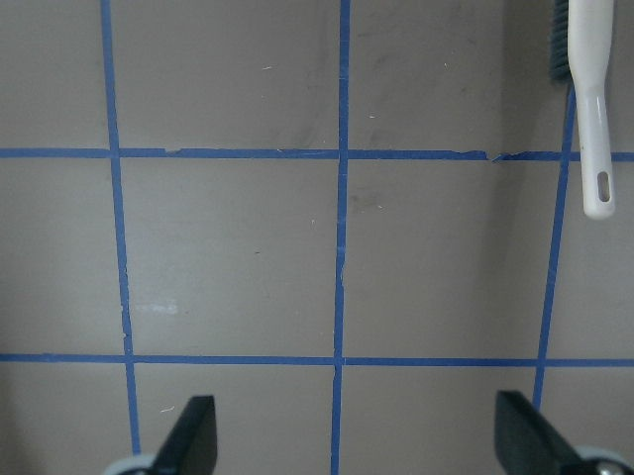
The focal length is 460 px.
So how far away from us is the spot at pixel [305, 370] in this picture?

54.1 cm

Tell me the distance from the camera to the spot at pixel [102, 91].

47.9 cm

distance camera the spot at pixel [490, 449]

56.1 cm

Seen from the camera, which is farther off, the spot at pixel [605, 414] or the spot at pixel [599, 460]?

The spot at pixel [605, 414]

Depth to the spot at pixel [218, 203], please.

50.2 cm

What's the distance from my viewpoint to the spot at pixel [574, 178]?

49.3 cm

